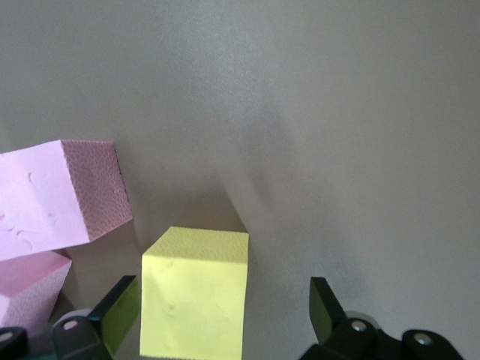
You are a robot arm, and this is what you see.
Input: Taking error as where the robot ended minus where it should be, in image x increasing rightward: if it should be at the pink block located at (64, 198) but ended at the yellow block located at (193, 269), is the error negative or positive?
A. positive
B. negative
Output: A. positive
Input: Would pushing the yellow block located at (193, 269) to the right, as seen from the camera, move it toward the pink block located at (64, 198)?
A. no
B. yes
Output: A. no
